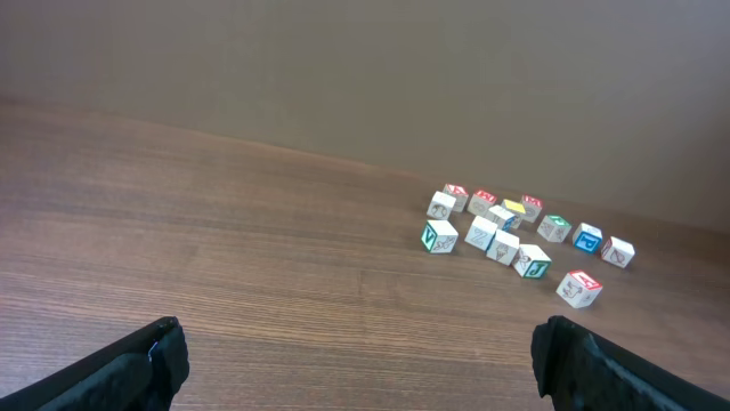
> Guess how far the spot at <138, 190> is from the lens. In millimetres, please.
417 mm
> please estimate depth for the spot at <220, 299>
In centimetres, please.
31.5 cm
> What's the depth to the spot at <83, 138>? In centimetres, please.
48.2 cm
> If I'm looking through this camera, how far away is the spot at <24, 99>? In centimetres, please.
53.5 cm
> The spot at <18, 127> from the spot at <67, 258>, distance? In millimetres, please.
286 mm
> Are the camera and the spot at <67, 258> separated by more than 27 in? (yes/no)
No
